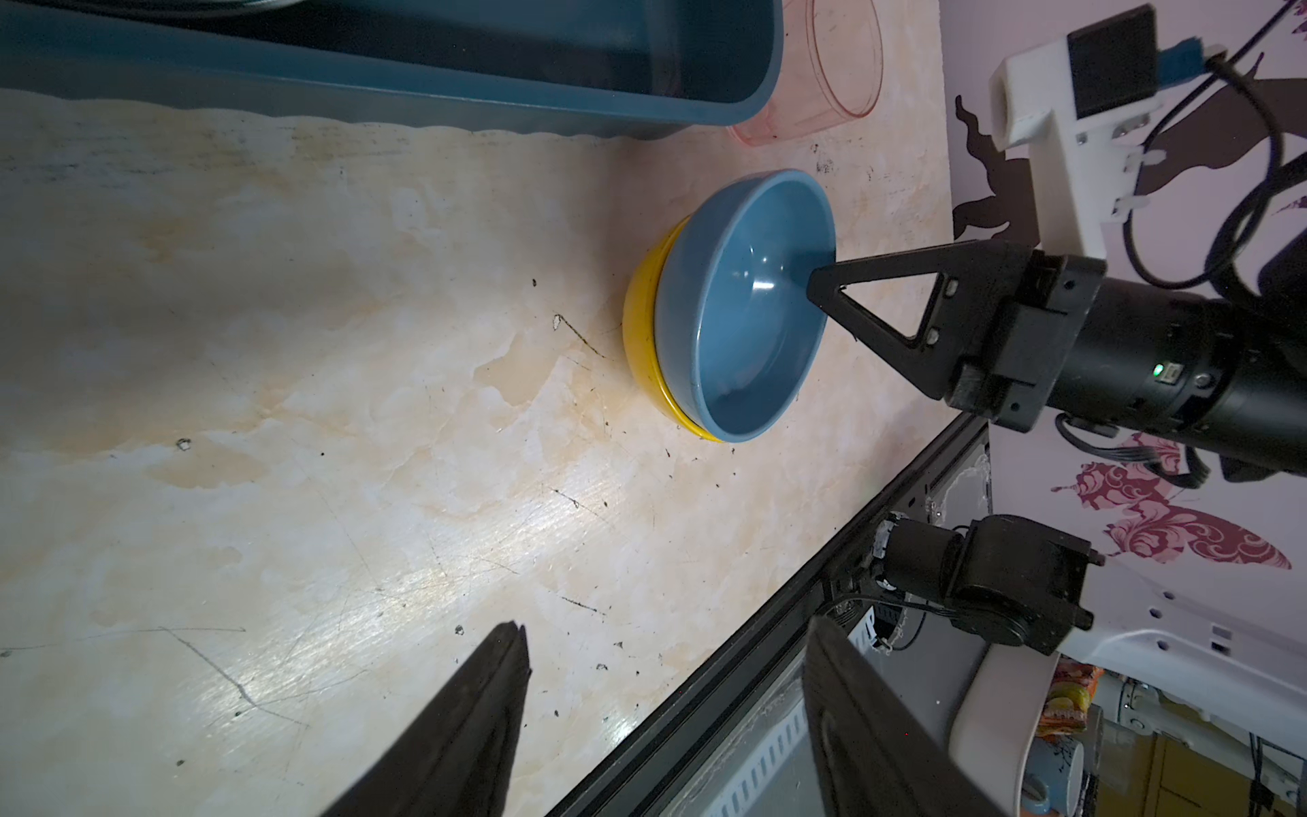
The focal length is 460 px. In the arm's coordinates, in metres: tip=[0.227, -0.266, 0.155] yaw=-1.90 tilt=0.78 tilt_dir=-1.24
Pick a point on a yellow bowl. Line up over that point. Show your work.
Yellow bowl: pixel (637, 310)
Going straight down, the gripper lands at: (457, 503)
Offset right in the picture ~ 0.065 m
Offset up in the picture ~ 0.082 m
Picture right, in the arm's axes = (cos(yaw), sin(yaw)) = (cos(-1.90), sin(-1.90)) = (-0.323, -0.946)
Picture up, in the arm's axes = (-sin(yaw), cos(yaw)) = (0.946, -0.323)
Move = offset right * picture right + offset up * picture up = 0.065 * (-0.323, -0.946) + 0.082 * (0.946, -0.323) = (0.057, -0.088) m
Goal = tip + move = (0.227, -0.266) + (0.057, -0.088) = (0.284, -0.354) m
Length of the move = sqrt(0.057**2 + (-0.088)**2) = 0.105 m
Already lined up (within 0.02 m)? 0.105 >= 0.02, so no
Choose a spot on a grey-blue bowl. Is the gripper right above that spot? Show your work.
Grey-blue bowl: pixel (737, 318)
Going straight down, the gripper lands at: (457, 503)
Offset right in the picture ~ 0.129 m
Offset up in the picture ~ 0.083 m
Picture right, in the arm's axes = (cos(yaw), sin(yaw)) = (cos(-1.90), sin(-1.90)) = (-0.323, -0.946)
Picture up, in the arm's axes = (-sin(yaw), cos(yaw)) = (0.946, -0.323)
Move = offset right * picture right + offset up * picture up = 0.129 * (-0.323, -0.946) + 0.083 * (0.946, -0.323) = (0.037, -0.149) m
Goal = tip + move = (0.227, -0.266) + (0.037, -0.149) = (0.264, -0.415) m
Length of the move = sqrt(0.037**2 + (-0.149)**2) = 0.154 m
Lined up (within 0.02 m)? 0.154 >= 0.02, so no
